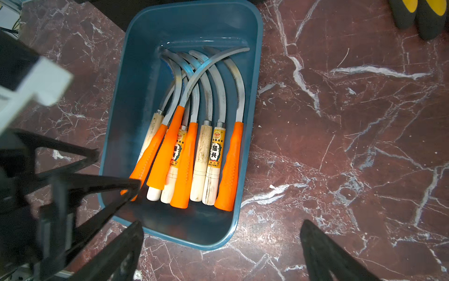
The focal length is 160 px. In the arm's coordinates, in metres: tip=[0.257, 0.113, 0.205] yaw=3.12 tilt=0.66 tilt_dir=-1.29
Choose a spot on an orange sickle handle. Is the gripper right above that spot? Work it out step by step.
Orange sickle handle: at (225, 200)
Where the gripper would land: (242, 194)
Gap right in the picture ≈ -0.035 m
Gap up in the picture ≈ -0.020 m
Picture right, in the arm's axes = (cos(yaw), sin(yaw)) = (cos(3.12), sin(3.12)) = (-1.000, 0.022)
Picture up, in the arm's axes = (-sin(yaw), cos(yaw)) = (-0.022, -1.000)
Move = gap right · picture right + gap up · picture up = -0.035 · (-1.000, 0.022) + (-0.020) · (-0.022, -1.000) = (0.035, 0.019) m
Goal = tip + move = (0.257, 0.113) + (0.035, 0.019) = (0.292, 0.132) m
Length of the move = √(0.035² + 0.019²) = 0.040 m
Lined up (within 0.02 m)? 0.040 ≥ 0.02, so no
